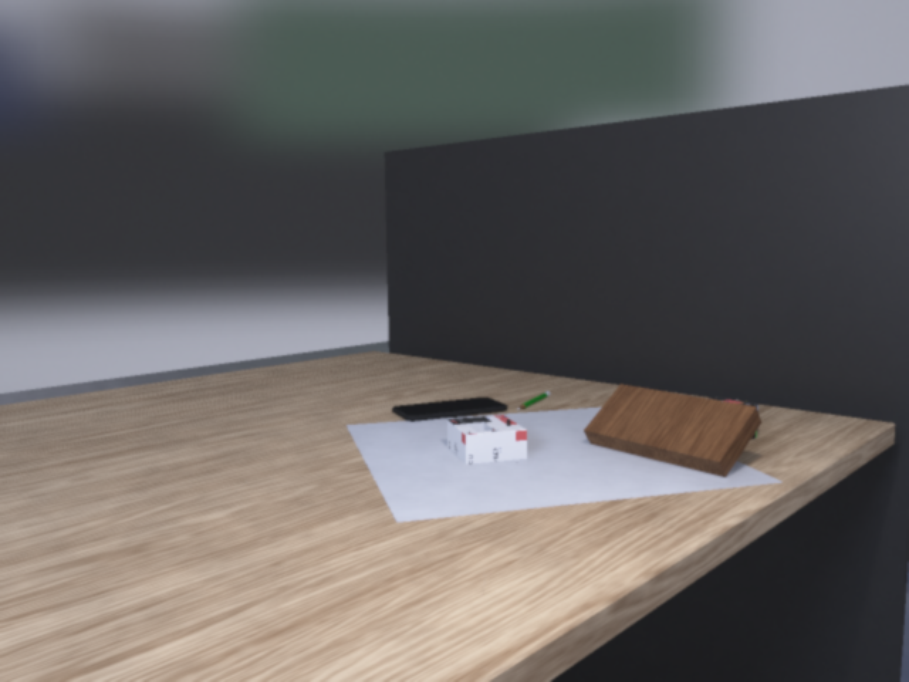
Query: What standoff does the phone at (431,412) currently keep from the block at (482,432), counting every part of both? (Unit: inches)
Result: approximately 5 in
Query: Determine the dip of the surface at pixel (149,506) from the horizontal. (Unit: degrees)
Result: approximately 0°
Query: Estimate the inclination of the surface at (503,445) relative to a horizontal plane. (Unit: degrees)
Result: approximately 90°
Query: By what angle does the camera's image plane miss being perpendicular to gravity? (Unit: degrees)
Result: approximately 83°
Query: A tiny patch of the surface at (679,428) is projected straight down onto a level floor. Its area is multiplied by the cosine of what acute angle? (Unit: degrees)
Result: approximately 34°
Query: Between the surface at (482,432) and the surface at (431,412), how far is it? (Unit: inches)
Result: approximately 9 in
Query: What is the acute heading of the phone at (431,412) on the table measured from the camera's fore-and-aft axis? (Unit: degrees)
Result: approximately 66°
